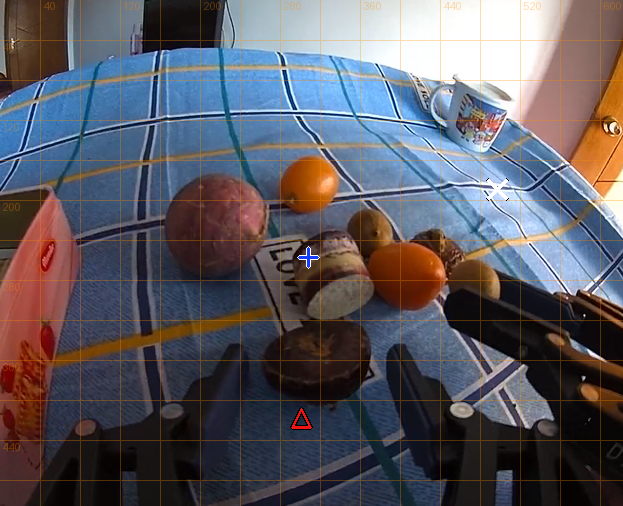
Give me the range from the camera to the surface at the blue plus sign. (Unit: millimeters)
136 mm

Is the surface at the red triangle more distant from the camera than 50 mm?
yes

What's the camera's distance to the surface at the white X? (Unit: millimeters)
305 mm

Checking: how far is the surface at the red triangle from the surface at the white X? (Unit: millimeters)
327 mm

